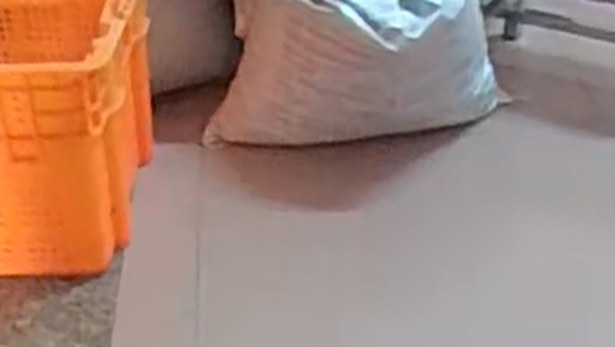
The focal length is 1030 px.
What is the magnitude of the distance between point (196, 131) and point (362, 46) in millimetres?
365

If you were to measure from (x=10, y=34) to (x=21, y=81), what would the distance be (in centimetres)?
40.9

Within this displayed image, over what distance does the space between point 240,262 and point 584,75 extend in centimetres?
68.3

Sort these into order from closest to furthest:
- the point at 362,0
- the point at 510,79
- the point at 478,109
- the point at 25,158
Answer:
1. the point at 25,158
2. the point at 362,0
3. the point at 478,109
4. the point at 510,79

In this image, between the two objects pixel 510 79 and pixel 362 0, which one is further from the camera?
pixel 510 79

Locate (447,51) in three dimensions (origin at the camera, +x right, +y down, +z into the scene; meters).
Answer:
(0.195, -0.171, 1.472)

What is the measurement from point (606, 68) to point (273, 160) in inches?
23.34

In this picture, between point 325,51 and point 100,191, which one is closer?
point 100,191

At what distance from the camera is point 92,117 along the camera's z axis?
1172mm

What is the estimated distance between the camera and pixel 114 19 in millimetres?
1188

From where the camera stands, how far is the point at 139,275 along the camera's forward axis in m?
1.91

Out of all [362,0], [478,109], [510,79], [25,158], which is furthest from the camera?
[510,79]

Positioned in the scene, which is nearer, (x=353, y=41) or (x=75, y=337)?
(x=75, y=337)

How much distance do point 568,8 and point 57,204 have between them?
35.09 inches

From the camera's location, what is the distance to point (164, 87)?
1.68m

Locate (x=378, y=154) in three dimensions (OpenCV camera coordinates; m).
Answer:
(0.110, -0.030, 1.628)

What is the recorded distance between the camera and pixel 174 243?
1852 mm

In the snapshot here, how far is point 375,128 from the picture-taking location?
1.55m

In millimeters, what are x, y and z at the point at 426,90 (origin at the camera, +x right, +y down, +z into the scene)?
(171, -121, 1510)

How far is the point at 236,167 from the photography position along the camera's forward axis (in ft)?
5.41

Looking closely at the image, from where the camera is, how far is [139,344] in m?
1.95

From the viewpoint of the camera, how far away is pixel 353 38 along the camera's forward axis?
1392 millimetres

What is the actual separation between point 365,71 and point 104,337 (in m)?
0.51
